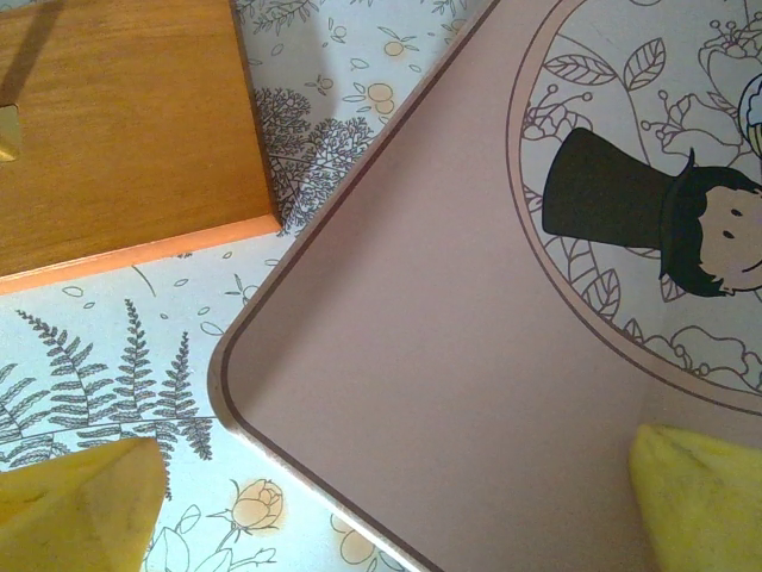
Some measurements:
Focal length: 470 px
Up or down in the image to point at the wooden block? up
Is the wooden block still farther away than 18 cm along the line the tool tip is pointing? nope
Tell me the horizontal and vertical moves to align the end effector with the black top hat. right 4.9 cm, up 4.3 cm
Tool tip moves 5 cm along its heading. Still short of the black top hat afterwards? nope
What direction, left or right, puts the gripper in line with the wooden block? left
